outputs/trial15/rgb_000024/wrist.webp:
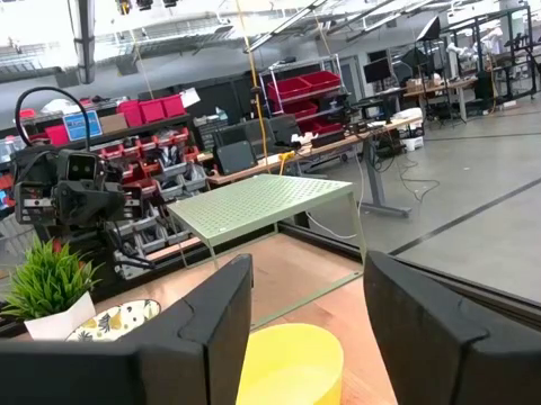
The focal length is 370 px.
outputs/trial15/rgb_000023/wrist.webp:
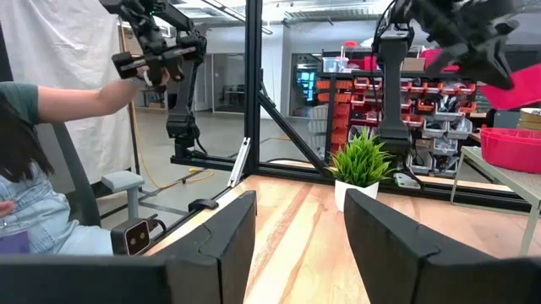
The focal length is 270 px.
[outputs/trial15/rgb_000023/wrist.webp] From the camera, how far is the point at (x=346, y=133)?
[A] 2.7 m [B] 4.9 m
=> A
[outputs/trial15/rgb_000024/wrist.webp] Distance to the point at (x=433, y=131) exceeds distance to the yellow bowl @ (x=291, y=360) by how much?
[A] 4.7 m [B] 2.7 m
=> A
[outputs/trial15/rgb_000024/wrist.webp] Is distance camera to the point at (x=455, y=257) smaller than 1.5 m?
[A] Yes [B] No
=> B
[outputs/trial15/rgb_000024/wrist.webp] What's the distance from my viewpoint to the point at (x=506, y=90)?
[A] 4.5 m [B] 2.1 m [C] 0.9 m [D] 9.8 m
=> A
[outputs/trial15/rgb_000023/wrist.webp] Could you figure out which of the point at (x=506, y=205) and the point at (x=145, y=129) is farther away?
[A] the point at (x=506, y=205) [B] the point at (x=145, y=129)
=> B
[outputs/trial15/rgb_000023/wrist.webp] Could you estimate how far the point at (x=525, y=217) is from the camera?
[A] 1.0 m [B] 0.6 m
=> B
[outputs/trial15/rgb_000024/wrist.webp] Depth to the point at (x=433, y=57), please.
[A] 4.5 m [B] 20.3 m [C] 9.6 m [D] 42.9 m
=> A
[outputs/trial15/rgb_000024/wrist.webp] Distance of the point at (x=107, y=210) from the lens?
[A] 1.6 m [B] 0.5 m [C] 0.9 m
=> B
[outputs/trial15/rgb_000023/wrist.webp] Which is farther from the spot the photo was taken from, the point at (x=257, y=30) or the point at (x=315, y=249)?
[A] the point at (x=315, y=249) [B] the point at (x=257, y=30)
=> B
